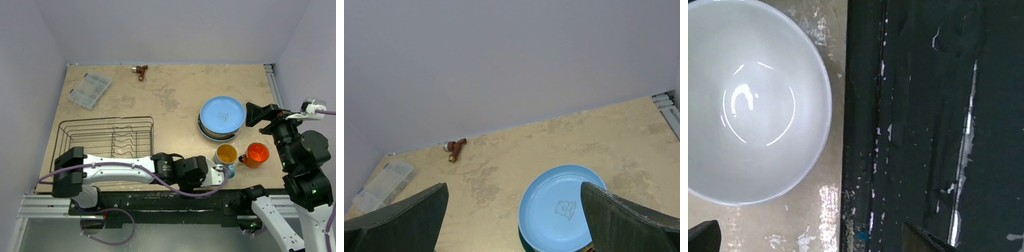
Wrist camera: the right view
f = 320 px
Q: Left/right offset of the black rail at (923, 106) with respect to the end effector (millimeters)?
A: Should be 75 millimeters right.
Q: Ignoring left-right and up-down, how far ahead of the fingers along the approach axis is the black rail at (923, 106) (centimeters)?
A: Still 10.2 centimeters.
